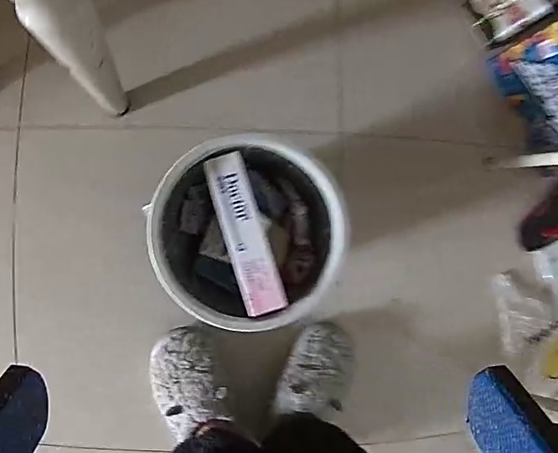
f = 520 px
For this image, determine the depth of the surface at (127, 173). 87.1 centimetres
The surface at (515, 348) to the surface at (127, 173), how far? 80.7 centimetres
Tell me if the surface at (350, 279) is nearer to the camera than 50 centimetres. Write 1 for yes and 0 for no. 0
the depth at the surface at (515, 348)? 91.2 centimetres
